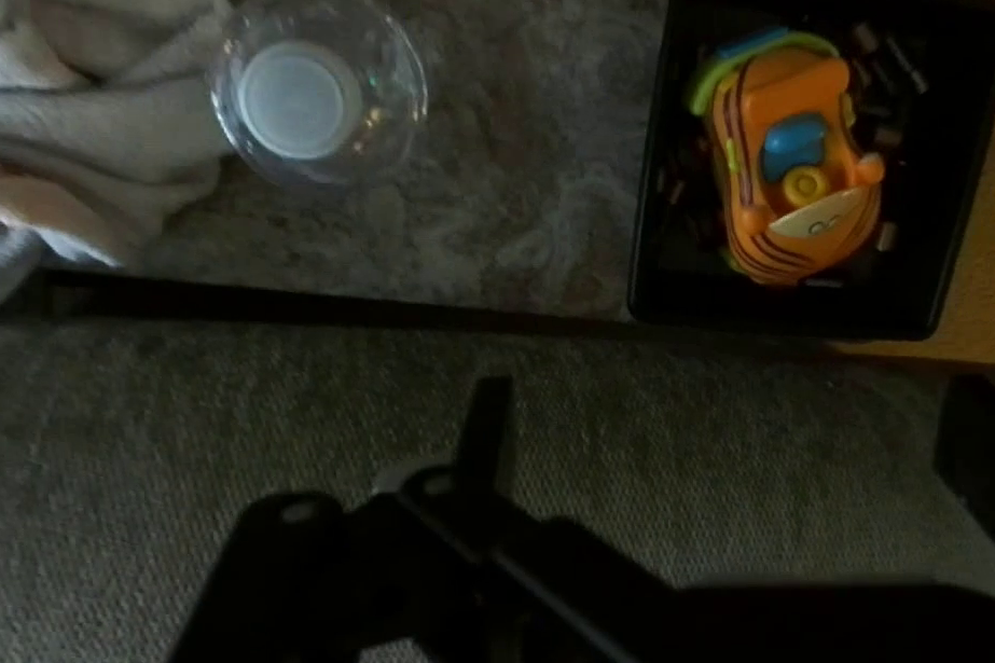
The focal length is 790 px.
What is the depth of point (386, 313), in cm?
42.3
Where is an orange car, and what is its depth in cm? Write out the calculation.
Location: (797, 149)
Edges: (758, 35), (822, 269)
Apparent span = sqrt((822 - 758)**2 + (269 - 35)**2) = 243 px
Real span ~ 11.4 cm
Distance = focal length * real span / apparent span = 790 * 11.4 / 243 = 37.1 cm
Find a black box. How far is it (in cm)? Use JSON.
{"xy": [802, 319], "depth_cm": 41.6}
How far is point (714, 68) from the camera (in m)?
0.35
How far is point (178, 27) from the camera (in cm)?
31.4
